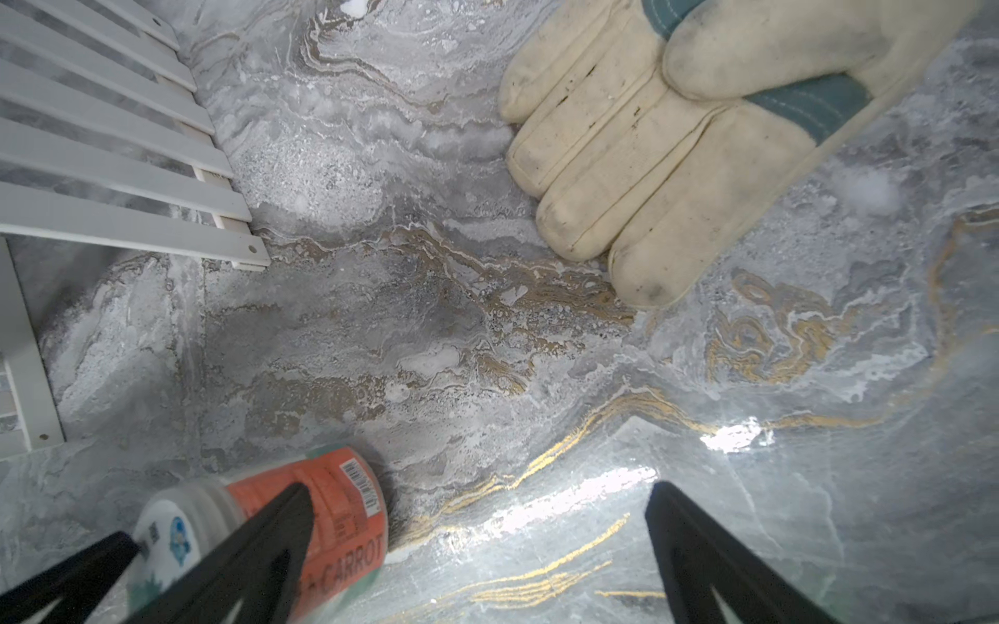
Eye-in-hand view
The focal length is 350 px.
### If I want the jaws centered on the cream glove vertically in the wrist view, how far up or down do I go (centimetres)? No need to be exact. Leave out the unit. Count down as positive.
-8

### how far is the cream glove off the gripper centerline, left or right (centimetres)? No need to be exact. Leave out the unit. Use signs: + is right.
9

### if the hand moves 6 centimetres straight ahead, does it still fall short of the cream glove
Yes.

